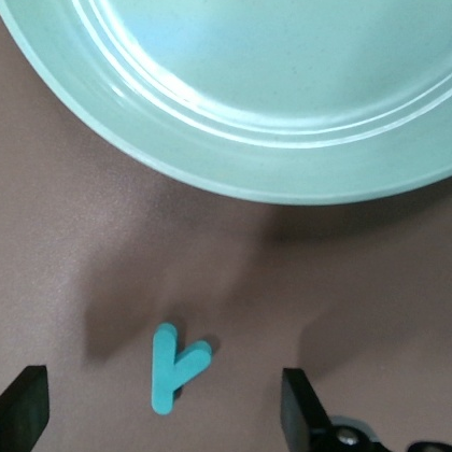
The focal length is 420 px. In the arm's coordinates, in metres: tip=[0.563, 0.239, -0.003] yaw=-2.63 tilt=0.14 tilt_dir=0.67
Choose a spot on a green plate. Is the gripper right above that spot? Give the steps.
Green plate: pixel (271, 85)
Where the gripper would land: (168, 379)
Offset right in the picture ≈ 0.038 m
Offset up in the picture ≈ 0.109 m
Picture right, in the arm's axes = (cos(yaw), sin(yaw)) = (cos(-2.63), sin(-2.63)) = (-0.872, -0.490)
Picture up, in the arm's axes = (-sin(yaw), cos(yaw)) = (0.490, -0.872)
Move = offset right * picture right + offset up * picture up = 0.038 * (-0.872, -0.490) + 0.109 * (0.490, -0.872) = (0.020, -0.114) m
Target = tip + move = (0.563, 0.239) + (0.020, -0.114) = (0.583, 0.125) m
Distance to move = sqrt(0.020^2 + (-0.114)^2) = 0.116 m
Lined up (within 0.02 m)? 0.116 >= 0.02, so no
